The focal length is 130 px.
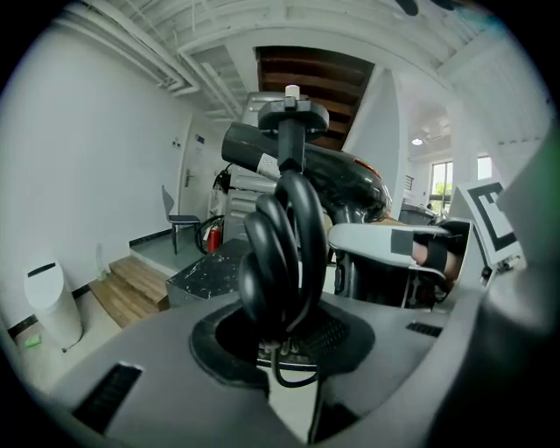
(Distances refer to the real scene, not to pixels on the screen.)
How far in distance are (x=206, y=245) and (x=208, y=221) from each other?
0.395m

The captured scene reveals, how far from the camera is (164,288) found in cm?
97.5

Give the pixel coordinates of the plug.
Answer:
(292, 90)

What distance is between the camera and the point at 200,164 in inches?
90.45

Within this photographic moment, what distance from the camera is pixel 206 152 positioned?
2.342 metres

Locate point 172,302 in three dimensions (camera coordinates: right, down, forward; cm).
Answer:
(-33.9, 25.0, 31.9)

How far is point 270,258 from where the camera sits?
68mm

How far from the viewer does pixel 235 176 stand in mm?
949

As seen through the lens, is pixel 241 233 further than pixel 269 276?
Yes

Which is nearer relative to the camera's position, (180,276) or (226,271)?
(180,276)

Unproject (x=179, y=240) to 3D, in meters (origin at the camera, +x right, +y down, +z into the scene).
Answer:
(-1.599, 0.258, 1.839)

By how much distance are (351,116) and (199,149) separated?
2606mm

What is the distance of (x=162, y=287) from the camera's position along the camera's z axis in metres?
0.976

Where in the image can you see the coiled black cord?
[280,254]

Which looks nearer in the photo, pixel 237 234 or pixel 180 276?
pixel 180 276

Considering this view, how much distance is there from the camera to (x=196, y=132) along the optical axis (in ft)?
6.266

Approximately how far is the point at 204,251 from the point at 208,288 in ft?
4.687

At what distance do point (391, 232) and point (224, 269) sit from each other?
1.616 ft

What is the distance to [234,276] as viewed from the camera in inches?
16.68
